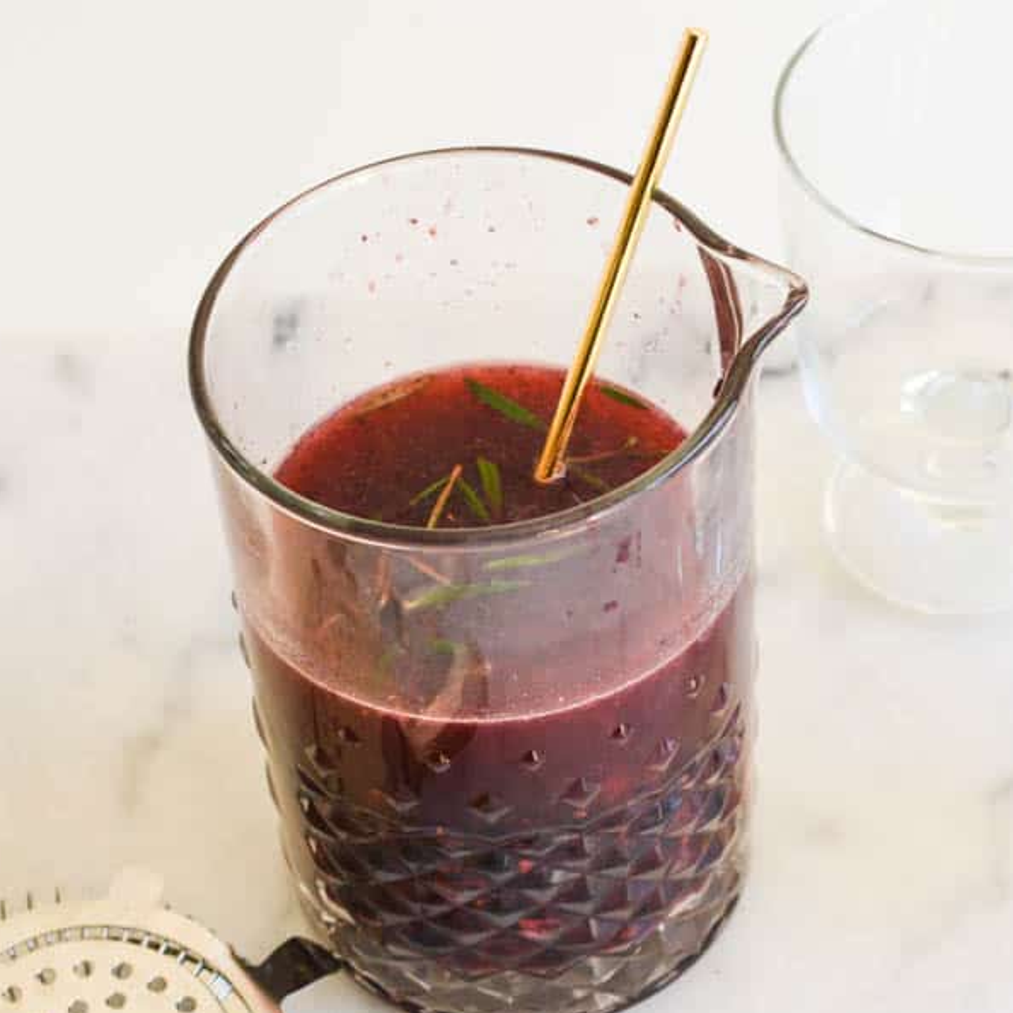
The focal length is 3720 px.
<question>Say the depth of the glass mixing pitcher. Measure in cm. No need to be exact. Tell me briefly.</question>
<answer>Estimated at 60cm.</answer>
